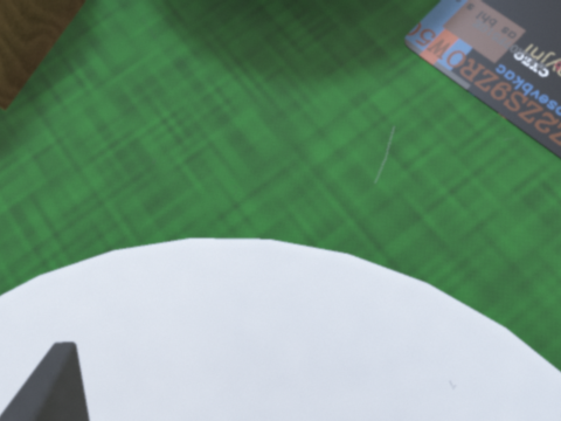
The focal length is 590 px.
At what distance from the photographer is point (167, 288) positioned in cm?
15.1

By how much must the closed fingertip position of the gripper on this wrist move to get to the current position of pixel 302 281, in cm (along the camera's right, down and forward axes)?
(-0.4, -1.4, 3.7)

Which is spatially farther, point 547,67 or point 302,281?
point 547,67

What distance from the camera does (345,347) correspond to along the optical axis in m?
0.144

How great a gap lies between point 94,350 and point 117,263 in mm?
23

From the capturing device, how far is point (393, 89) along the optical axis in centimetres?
18.1

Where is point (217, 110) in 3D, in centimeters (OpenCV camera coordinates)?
(-2.0, -3.2, 18.6)

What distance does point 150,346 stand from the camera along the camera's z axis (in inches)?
5.96

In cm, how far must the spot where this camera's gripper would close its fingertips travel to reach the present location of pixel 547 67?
12.4

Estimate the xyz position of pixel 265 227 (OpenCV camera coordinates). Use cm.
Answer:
(-0.4, 0.5, 17.2)

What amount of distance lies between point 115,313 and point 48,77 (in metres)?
0.091

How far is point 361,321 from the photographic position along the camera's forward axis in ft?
0.469

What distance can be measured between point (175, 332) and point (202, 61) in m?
0.090

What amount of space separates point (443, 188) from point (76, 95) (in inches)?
4.75

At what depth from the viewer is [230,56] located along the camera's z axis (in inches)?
7.53

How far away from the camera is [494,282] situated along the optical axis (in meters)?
0.159

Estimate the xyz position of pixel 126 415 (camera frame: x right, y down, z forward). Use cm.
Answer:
(-4.0, 5.3, 15.2)

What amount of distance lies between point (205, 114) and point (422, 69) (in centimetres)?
6.9

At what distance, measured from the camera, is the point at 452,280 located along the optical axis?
0.160m

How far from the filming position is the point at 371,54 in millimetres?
186

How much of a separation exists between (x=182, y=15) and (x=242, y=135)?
0.050 m
